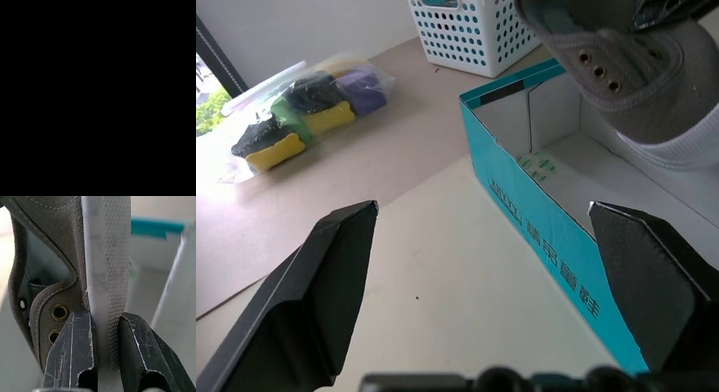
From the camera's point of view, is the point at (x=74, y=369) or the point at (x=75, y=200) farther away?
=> the point at (x=75, y=200)
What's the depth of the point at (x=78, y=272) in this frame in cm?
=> 10.7 cm
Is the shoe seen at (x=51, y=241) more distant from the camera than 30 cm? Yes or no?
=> no
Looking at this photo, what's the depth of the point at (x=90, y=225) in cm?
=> 8.3 cm
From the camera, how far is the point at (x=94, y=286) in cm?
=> 8.5 cm
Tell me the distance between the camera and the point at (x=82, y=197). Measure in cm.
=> 8.3 cm
